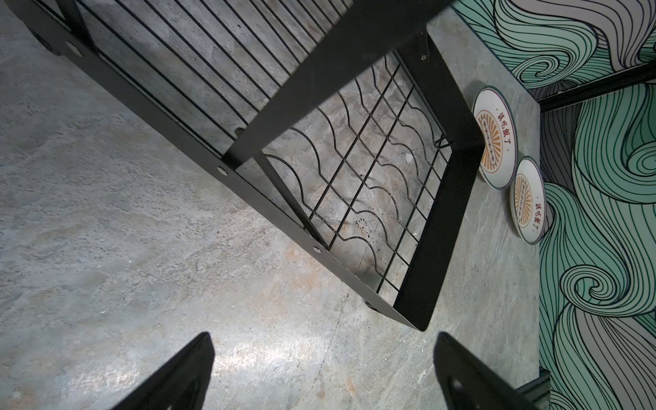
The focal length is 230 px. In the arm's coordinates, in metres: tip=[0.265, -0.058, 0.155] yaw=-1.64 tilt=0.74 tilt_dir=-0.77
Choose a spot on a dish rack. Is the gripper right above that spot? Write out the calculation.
Dish rack: at (306, 97)
Going straight down, the gripper lands at: (243, 278)
Offset right in the picture ≈ -0.018 m (measured in the arm's xy plane; from this camera angle, the point appears right of the landing spot)
Offset up in the picture ≈ 0.083 m
Picture right, in the arm's axes = (cos(yaw), sin(yaw)) = (cos(-1.64), sin(-1.64)) = (-0.069, -0.998)
Picture up, in the arm's axes = (-sin(yaw), cos(yaw)) = (0.998, -0.069)
Move = offset right × picture right + offset up × picture up = -0.018 × (-0.069, -0.998) + 0.083 × (0.998, -0.069) = (0.084, 0.012) m
Goal = tip + move = (0.265, -0.058) + (0.084, 0.012) = (0.349, -0.046) m
Length of the move = √(0.084² + 0.012²) = 0.085 m
Lined up (within 0.02 m)? 0.085 ≥ 0.02, so no
